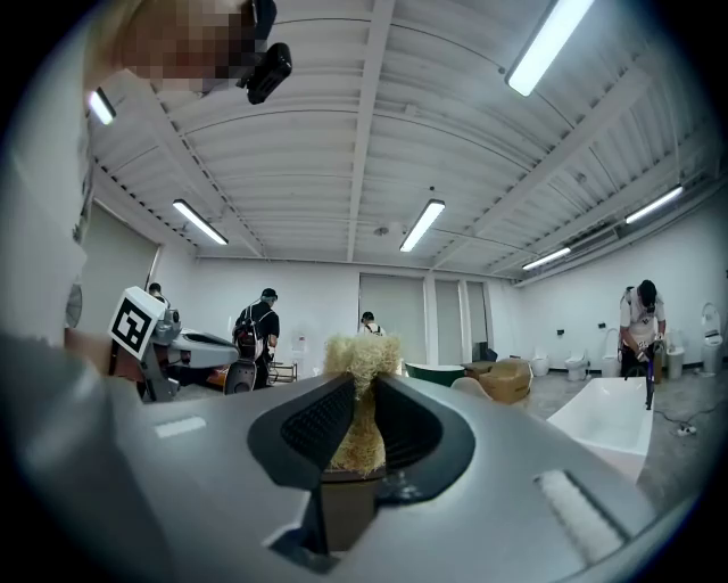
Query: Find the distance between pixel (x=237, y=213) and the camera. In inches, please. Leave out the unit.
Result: 83.5
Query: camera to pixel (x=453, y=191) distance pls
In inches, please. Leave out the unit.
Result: 69.8
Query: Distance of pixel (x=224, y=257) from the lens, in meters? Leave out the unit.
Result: 3.272
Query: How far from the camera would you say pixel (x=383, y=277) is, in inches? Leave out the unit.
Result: 149.8
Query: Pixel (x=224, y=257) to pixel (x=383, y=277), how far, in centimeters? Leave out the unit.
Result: 375.1
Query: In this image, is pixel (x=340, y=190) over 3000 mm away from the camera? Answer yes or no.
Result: no
